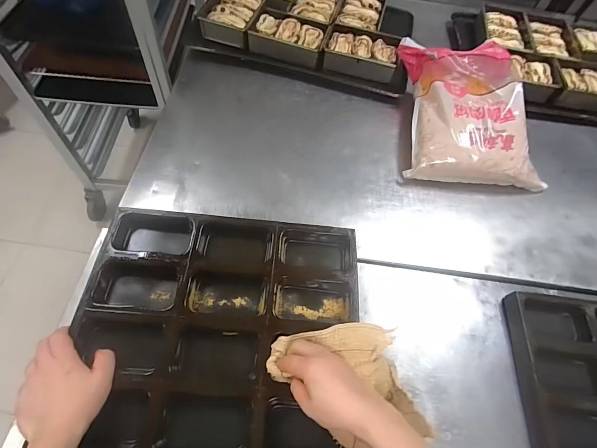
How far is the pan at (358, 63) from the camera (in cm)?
87.8
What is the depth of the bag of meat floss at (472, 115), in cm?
75.6
